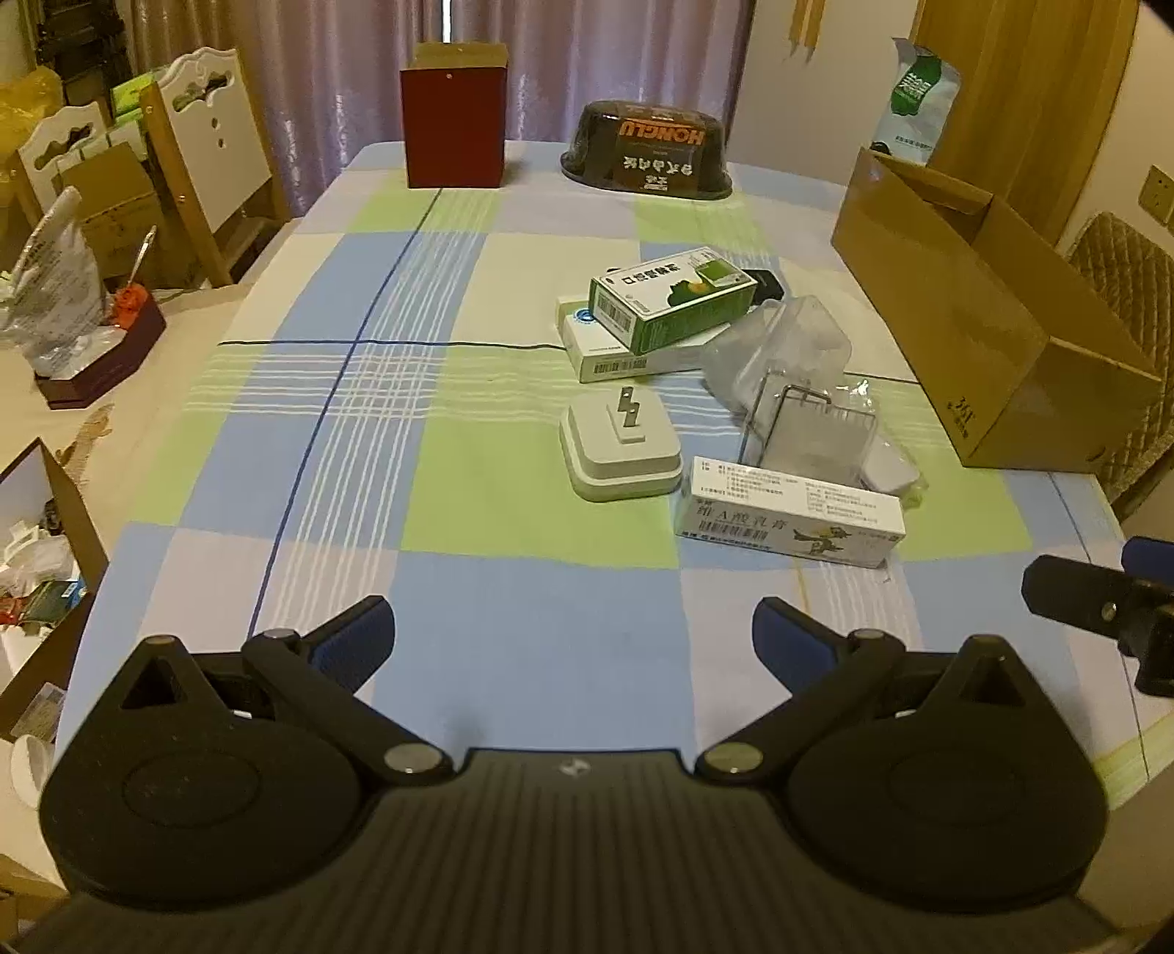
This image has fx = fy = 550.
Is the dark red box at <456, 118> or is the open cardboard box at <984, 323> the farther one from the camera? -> dark red box
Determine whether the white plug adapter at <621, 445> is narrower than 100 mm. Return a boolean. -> True
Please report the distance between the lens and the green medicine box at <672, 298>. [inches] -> 13.6
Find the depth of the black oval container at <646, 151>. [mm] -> 536
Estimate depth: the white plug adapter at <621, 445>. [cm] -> 29.3
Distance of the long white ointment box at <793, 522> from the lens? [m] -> 0.264
